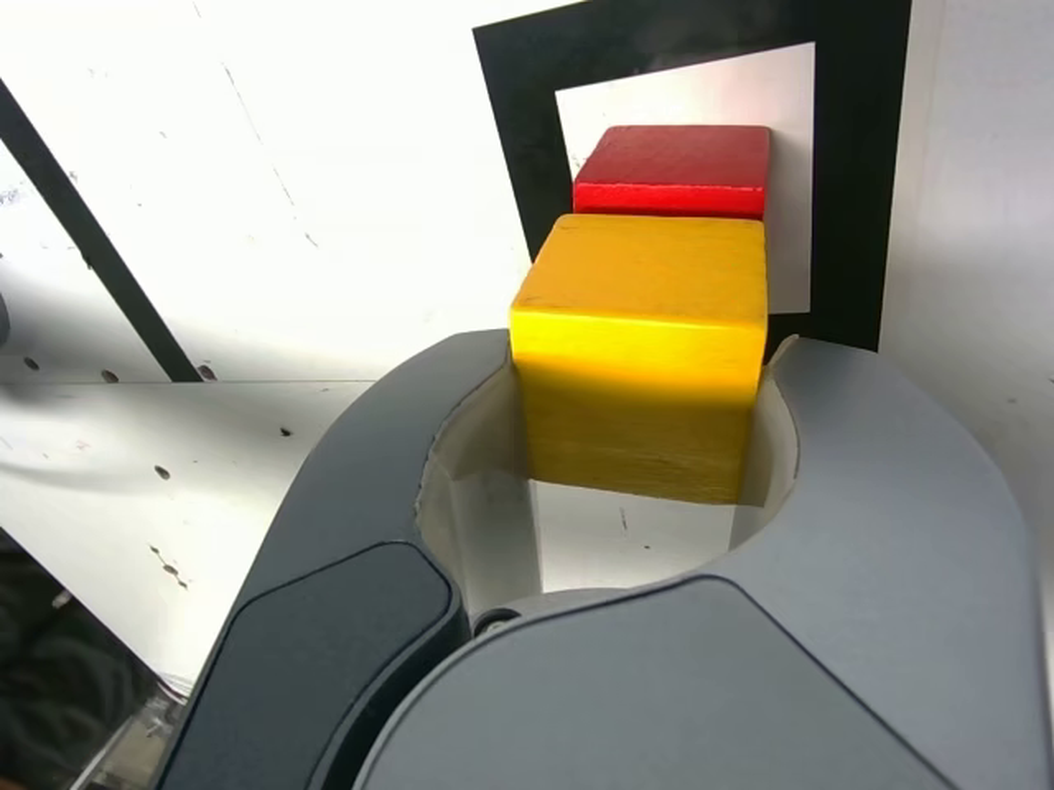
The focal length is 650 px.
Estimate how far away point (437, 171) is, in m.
0.189
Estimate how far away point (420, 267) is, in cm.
21.2
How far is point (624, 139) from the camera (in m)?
0.155
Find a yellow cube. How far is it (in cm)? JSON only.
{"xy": [643, 311], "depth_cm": 9.8}
